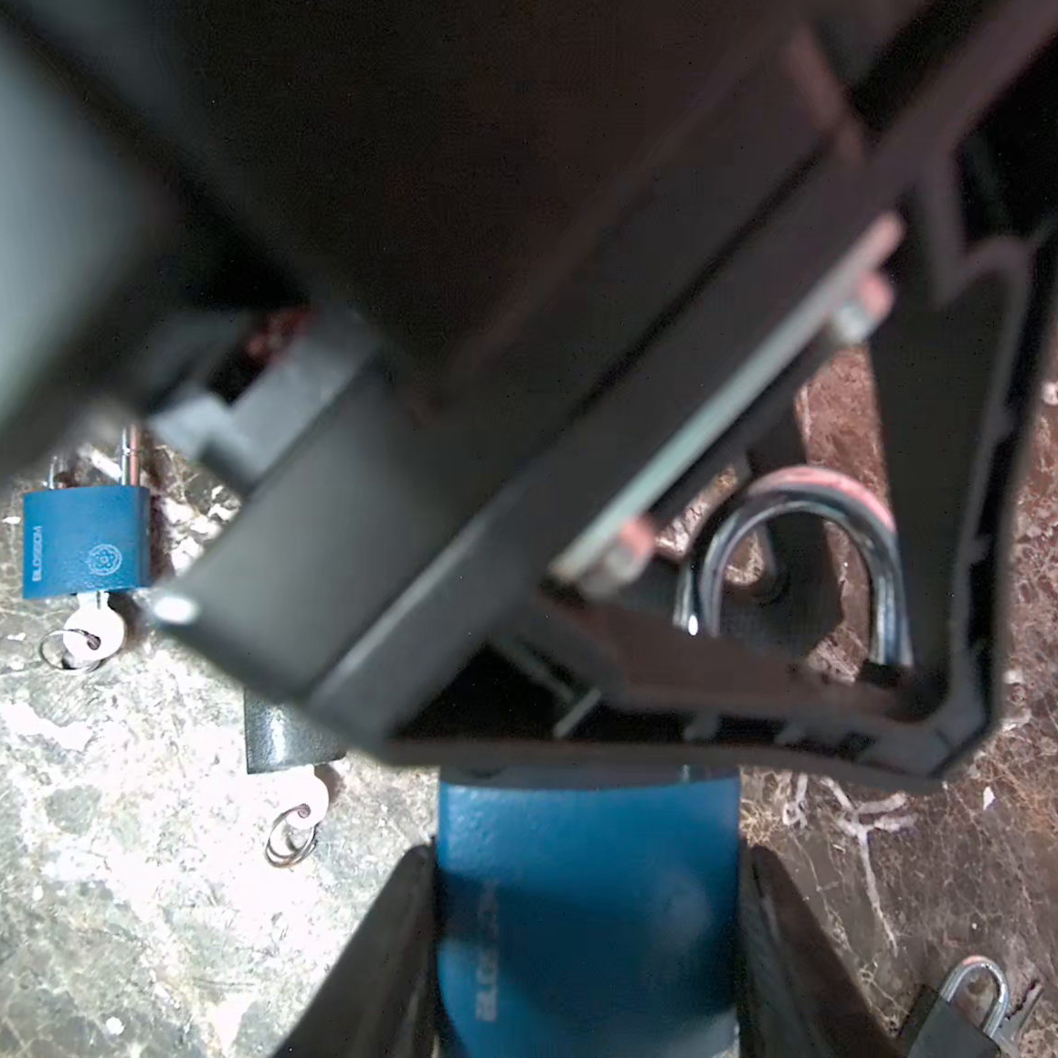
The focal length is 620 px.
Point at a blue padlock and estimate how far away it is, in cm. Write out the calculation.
Location: (85, 526)
Edge pixels: (83, 487), (88, 591)
Size in pixels = √((88 − 83)² + (591 − 487)²) = 104 px
Real size ≈ 3.4 cm
Distance = focal length × real size ÷ size in pixels = 620 × 3.4 ÷ 104 = 20.3 cm
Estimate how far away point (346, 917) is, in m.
0.219
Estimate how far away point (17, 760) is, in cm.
21.1
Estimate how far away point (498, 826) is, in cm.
8.2
